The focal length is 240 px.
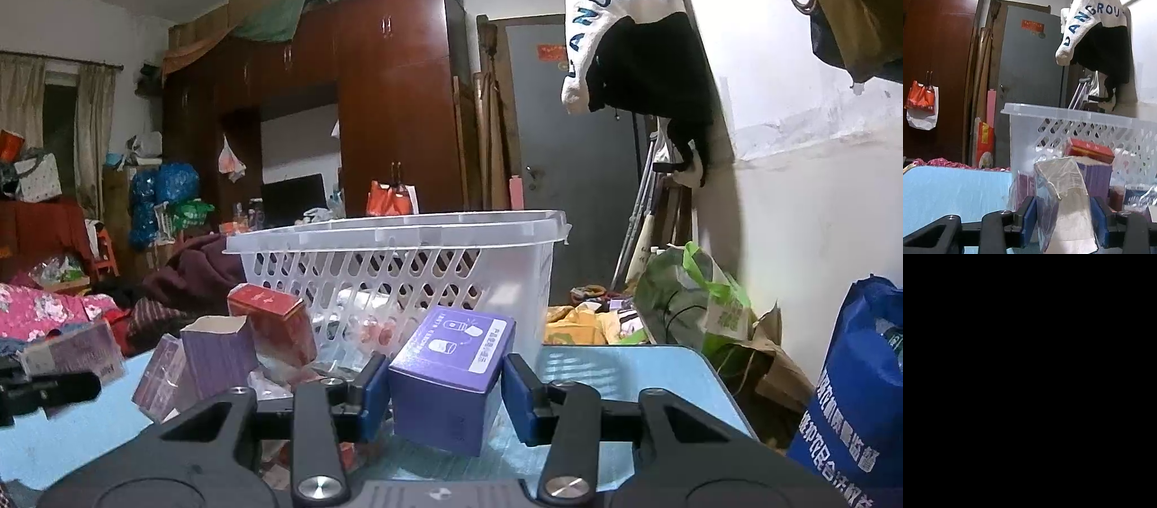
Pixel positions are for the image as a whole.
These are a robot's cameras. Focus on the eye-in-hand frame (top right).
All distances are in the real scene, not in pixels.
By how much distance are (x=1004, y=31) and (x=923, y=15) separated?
0.969 m

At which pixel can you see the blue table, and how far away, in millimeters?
(941, 195), 308 millimeters

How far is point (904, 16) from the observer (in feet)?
7.268

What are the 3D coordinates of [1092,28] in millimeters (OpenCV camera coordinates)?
(345, -580, 1281)

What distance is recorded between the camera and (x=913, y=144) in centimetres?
229.6

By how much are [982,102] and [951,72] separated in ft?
1.823

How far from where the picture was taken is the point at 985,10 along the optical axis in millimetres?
2804

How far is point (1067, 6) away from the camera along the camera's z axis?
278.2 centimetres

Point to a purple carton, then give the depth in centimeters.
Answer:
(1096, 176), 22.7 centimeters

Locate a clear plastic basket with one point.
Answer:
[1089,128]

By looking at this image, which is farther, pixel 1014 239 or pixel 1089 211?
pixel 1089 211

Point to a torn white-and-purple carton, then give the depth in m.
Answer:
(1067, 208), 0.131 m

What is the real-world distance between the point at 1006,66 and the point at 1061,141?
2.525 metres

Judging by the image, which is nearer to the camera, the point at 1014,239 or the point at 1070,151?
the point at 1014,239

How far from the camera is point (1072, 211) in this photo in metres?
0.129

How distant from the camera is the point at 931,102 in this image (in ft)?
7.347

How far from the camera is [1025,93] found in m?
2.811

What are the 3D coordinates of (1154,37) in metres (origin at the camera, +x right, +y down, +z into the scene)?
(0.680, -0.525, 1.165)

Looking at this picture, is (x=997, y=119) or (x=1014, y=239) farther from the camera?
(x=997, y=119)

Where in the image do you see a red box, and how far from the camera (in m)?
(1089, 149), 0.270 m

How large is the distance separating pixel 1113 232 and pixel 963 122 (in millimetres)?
2398

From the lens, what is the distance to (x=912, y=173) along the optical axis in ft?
1.239
